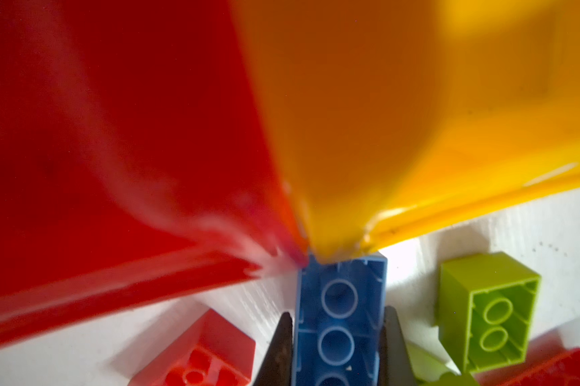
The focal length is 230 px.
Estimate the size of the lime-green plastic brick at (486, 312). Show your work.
Physical size: about 5.4 cm
Opposite edges: (482, 370), (492, 253)
Size in the image = sqrt((492 - 482)^2 + (370 - 253)^2) = 117 px
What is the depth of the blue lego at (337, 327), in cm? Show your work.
Physical size: about 2.9 cm
Opposite edges: (295, 325), (380, 331)
Size in the image = sqrt((380 - 295)^2 + (331 - 325)^2) = 85 px
Depth = focal length * physical size / size in the image = 230 * 2.9 / 85 = 7.8 cm
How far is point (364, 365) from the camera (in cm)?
7.9
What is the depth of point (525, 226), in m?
0.115
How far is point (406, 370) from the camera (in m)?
0.060
